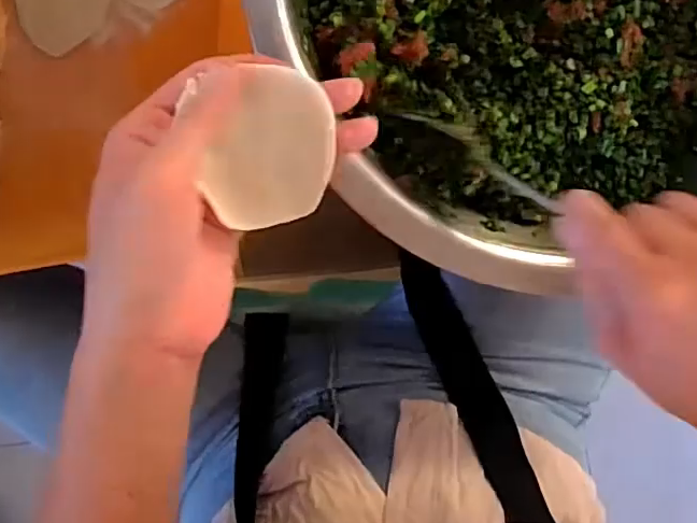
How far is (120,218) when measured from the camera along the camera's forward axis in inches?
8.60

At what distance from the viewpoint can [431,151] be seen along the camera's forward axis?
329mm

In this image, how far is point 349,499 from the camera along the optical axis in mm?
359

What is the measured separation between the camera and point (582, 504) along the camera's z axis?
390mm

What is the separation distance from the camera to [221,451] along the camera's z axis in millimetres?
450

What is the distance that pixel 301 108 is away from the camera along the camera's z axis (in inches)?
9.41

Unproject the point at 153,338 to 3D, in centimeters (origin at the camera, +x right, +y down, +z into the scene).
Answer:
(-7.0, 3.0, 23.2)

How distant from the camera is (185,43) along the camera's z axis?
37.4 cm

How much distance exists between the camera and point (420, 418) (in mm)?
398

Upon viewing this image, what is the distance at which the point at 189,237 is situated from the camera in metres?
0.229
